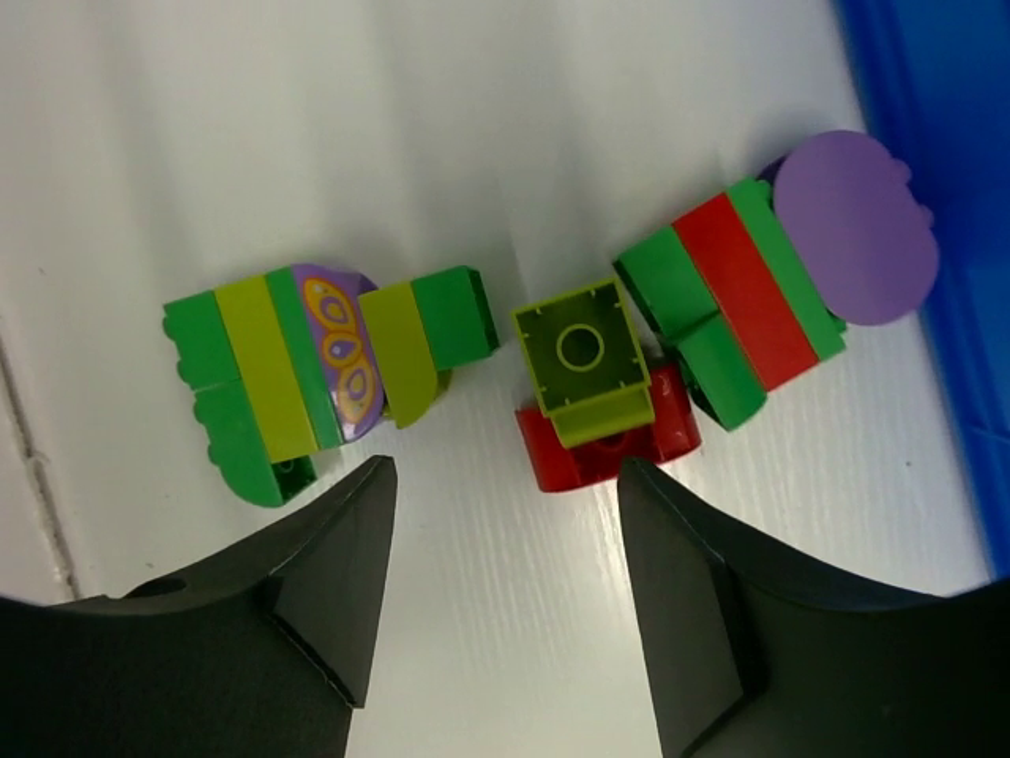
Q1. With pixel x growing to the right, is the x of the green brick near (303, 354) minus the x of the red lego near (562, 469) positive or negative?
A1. negative

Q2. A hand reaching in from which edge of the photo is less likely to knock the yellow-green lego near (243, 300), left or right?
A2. right

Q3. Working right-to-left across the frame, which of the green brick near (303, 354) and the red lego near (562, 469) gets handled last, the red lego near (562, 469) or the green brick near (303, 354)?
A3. the green brick

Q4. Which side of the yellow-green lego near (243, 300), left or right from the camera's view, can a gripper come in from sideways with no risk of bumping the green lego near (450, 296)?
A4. left

